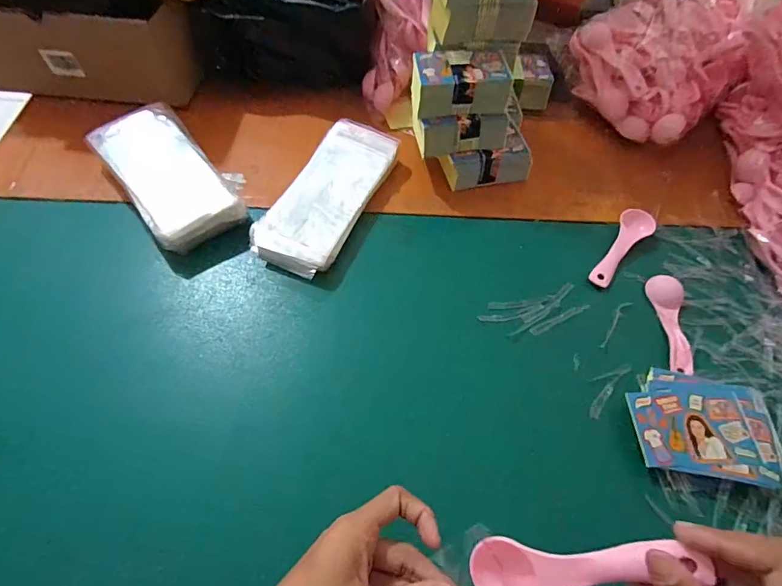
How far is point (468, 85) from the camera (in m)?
0.456
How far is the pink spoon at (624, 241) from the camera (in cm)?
48.2
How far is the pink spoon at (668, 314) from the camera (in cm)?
44.5
